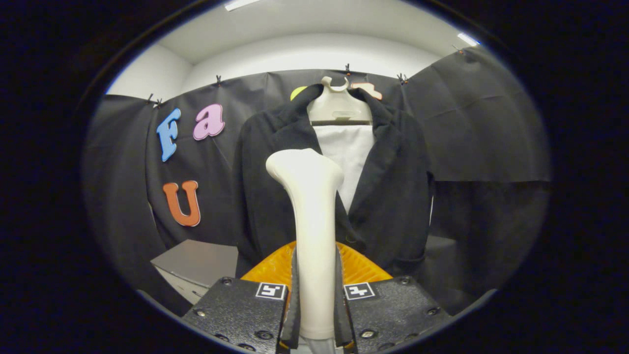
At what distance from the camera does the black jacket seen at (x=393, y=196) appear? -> 26.7 cm
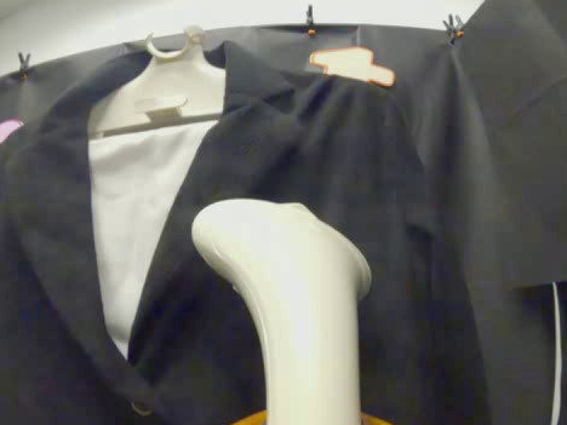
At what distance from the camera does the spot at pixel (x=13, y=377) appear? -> 21.5 cm
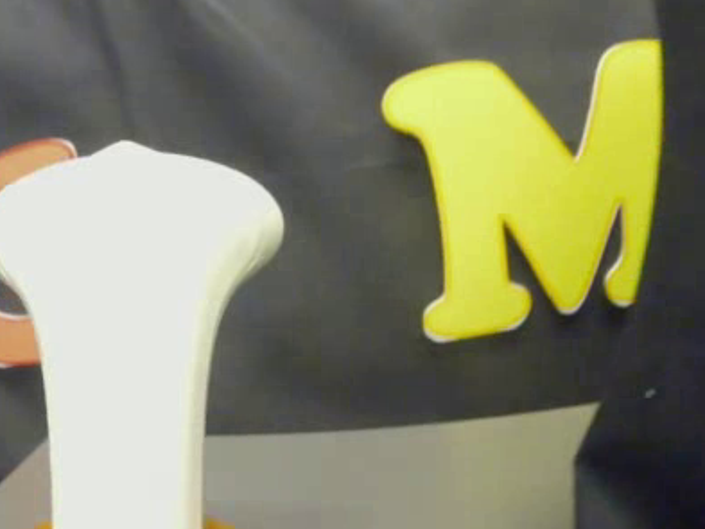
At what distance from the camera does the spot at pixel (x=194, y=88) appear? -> 56.5 cm
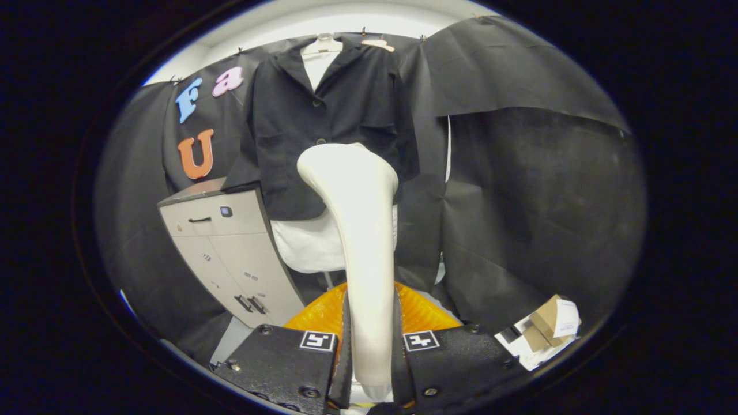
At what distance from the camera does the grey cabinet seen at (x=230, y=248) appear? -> 47.6 cm
